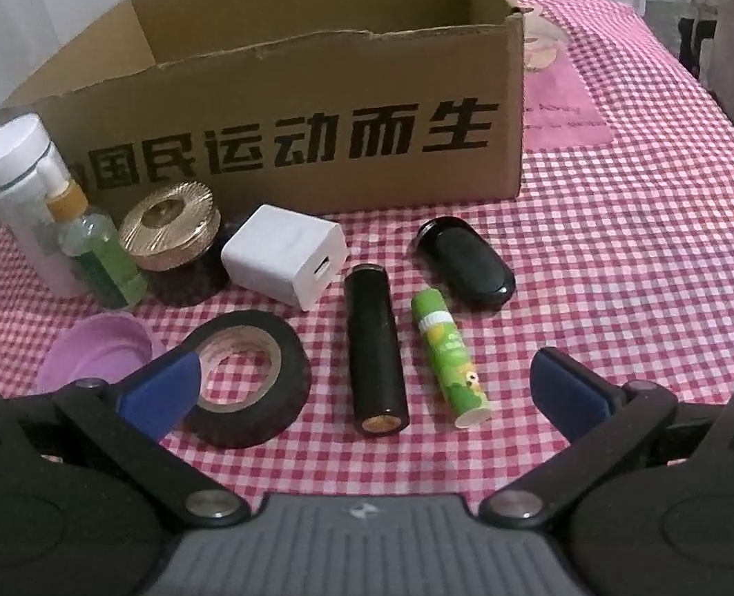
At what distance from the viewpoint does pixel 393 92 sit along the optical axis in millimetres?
229

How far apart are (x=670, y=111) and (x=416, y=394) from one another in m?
0.285

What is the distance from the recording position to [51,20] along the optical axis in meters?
1.197

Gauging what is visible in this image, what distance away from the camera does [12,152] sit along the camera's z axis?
0.212 metres

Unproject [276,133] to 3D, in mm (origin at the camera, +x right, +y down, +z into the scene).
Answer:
(-46, -83, 251)

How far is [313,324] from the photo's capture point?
248mm

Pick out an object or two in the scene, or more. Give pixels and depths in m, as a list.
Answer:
- desk [668, 253]: 0.239 m
- open cardboard box [288, 114]: 0.241 m
- black cylinder [375, 362]: 0.208 m
- black tape roll [246, 378]: 0.232 m
- green stick tube [450, 359]: 0.207 m

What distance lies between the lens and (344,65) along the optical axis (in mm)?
218

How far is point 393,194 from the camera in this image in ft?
0.923

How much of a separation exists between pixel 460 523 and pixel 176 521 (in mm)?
34

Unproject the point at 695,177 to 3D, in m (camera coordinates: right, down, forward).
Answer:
(0.206, -0.069, 0.269)

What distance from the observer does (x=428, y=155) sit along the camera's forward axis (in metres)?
0.259

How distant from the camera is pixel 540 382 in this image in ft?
0.429

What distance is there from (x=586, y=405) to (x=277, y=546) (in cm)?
7.6

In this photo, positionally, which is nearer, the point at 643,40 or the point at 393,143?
the point at 393,143

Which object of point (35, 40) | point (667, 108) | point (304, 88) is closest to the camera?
point (304, 88)

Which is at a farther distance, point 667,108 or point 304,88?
point 667,108

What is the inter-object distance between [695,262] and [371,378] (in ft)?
0.582
